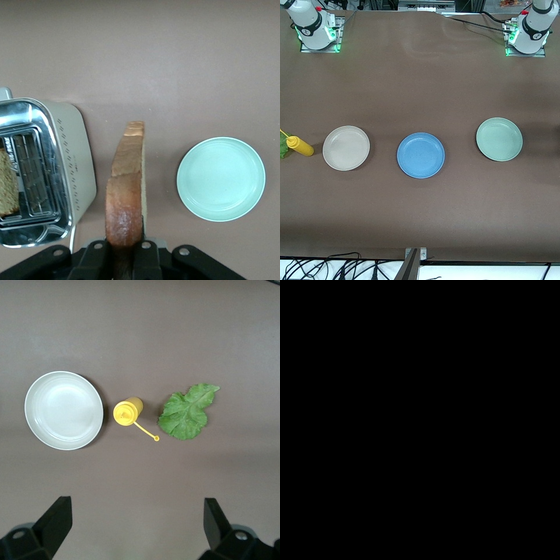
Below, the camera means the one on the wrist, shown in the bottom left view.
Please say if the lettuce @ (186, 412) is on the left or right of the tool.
right
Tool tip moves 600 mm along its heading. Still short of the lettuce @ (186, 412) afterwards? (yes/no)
no
